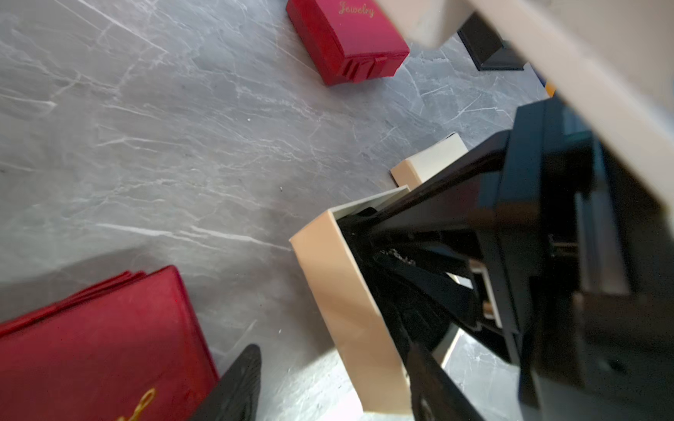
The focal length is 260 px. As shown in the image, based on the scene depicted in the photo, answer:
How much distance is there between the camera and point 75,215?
0.125 meters

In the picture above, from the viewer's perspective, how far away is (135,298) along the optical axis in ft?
0.320

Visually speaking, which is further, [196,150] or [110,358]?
[196,150]

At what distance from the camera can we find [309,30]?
0.715 ft

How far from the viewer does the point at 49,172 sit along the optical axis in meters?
0.126

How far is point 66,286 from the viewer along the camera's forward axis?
0.381 feet

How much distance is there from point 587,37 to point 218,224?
0.161 m

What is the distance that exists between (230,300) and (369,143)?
0.162 meters

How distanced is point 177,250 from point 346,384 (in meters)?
0.122

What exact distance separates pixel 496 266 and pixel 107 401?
0.130 m

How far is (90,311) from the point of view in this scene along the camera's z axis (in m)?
0.091

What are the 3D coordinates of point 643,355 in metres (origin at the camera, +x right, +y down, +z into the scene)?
(0.047, 0.021, 0.040)

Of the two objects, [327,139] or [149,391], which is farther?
[327,139]

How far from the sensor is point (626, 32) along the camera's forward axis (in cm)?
4.3

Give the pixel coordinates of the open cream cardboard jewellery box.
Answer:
(343,303)

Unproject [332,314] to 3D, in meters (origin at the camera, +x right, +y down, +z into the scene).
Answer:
(-0.002, 0.047, 0.126)

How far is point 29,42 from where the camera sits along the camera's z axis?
0.139 m

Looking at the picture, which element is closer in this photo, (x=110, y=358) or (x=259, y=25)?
(x=110, y=358)
